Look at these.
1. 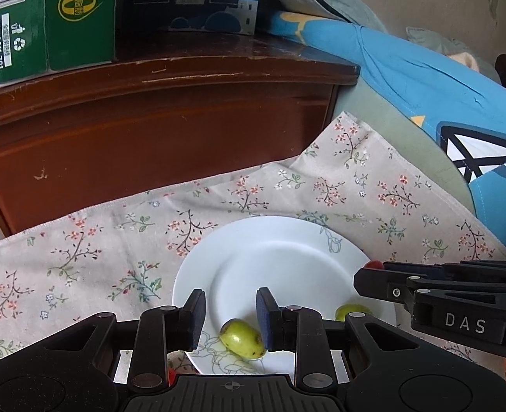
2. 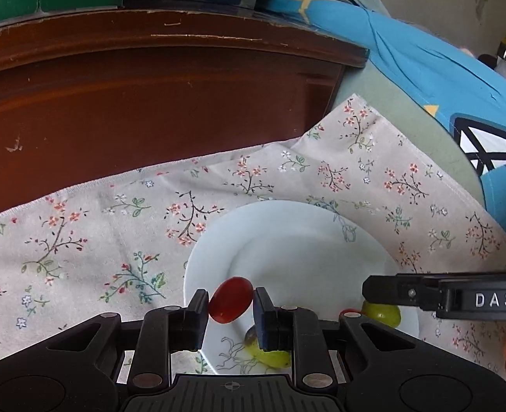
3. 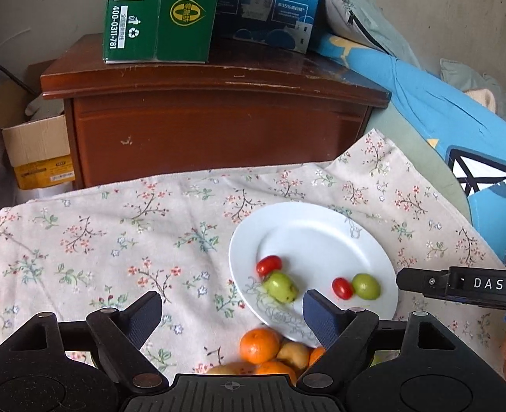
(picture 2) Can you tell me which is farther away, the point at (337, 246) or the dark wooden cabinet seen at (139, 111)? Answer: The point at (337, 246)
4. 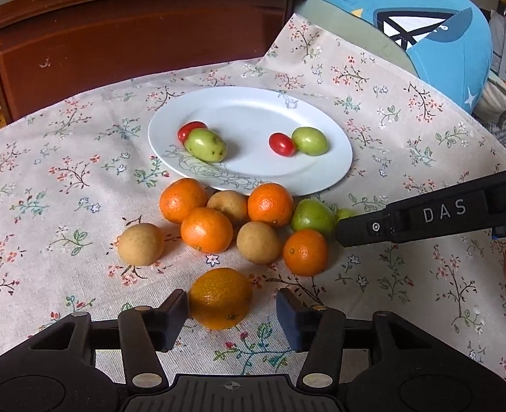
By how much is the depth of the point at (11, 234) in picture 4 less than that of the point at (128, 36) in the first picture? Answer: 197 millimeters
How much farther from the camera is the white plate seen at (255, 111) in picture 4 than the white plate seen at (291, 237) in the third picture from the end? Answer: 65 millimeters
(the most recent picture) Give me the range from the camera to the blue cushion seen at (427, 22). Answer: 258 millimeters
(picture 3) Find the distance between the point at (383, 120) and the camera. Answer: 453 millimeters
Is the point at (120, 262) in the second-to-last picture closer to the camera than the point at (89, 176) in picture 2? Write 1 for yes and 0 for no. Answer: 0
